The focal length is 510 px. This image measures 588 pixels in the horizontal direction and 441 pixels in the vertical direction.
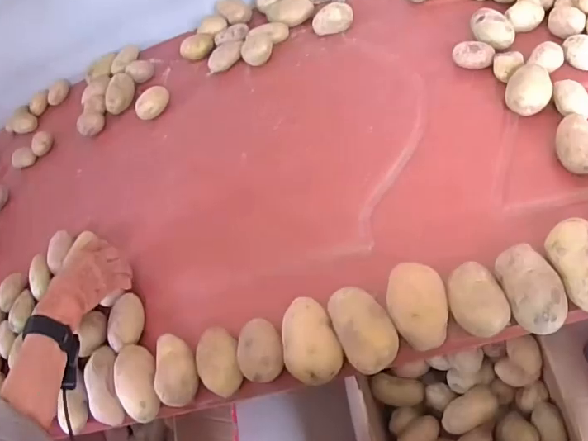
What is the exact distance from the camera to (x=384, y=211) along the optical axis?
635mm

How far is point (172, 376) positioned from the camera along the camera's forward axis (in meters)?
0.563

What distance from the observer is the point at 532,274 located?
0.470 meters

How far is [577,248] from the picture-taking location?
0.470 m

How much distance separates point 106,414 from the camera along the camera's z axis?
0.588m

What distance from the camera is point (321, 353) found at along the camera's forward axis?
1.716 feet

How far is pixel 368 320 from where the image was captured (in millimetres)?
519

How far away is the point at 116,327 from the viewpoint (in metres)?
0.635

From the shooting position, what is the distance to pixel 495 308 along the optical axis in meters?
0.482
